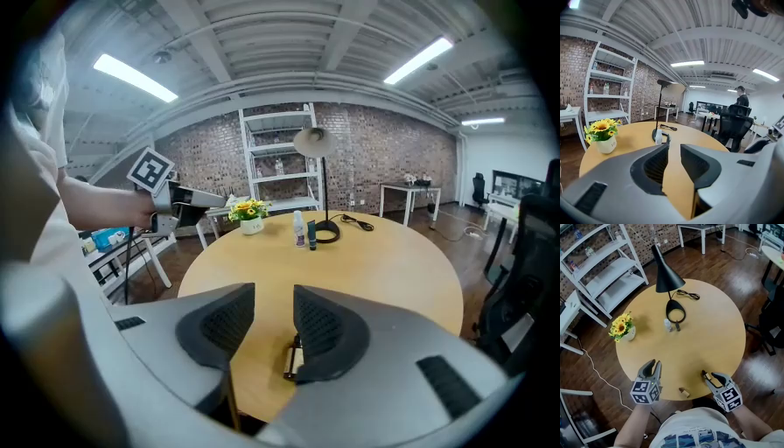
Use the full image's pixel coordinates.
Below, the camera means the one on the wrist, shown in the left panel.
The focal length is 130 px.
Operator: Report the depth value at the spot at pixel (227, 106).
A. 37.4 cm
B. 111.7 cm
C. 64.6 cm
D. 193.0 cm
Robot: D
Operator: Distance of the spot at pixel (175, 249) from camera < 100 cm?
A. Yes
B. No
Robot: B
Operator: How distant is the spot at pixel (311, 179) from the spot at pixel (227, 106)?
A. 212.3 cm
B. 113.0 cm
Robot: A
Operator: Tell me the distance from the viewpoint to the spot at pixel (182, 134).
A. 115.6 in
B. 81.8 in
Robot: B
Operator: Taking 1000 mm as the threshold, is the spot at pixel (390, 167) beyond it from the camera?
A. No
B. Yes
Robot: B
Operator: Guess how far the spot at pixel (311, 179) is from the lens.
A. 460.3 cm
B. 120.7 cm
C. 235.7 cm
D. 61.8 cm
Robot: C
